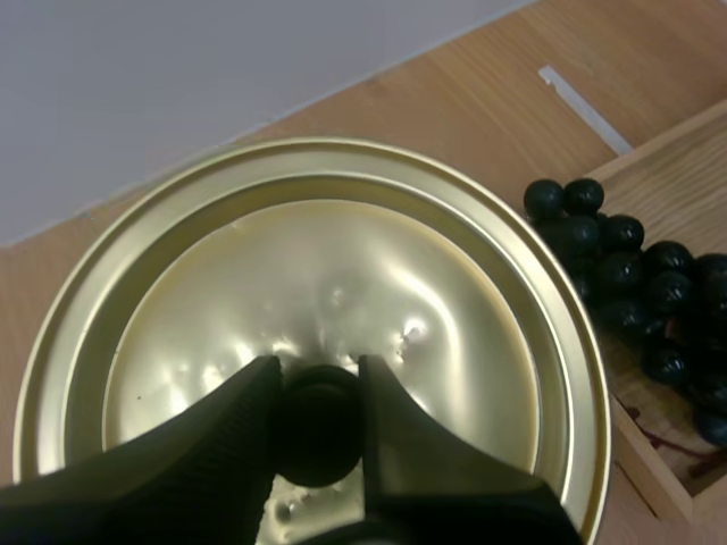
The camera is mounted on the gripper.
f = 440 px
**How far would I have to move to get from the surface at <310, 435> to the surface at <27, 102> in a straight line? Use cm. Return JSON.**
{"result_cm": 21.6}

**Work out which of the surface at <598, 145> and the surface at <310, 435> is closer to the camera. Return JSON.**
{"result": "surface at <310, 435>"}

**Does the camera see the surface at <1, 245> from a shorter distance than the surface at <566, 208>? Return JSON.**
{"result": false}

**From the camera, how far is the surface at <702, 161>? Use cm. Return JSON.**
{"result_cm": 27.3}

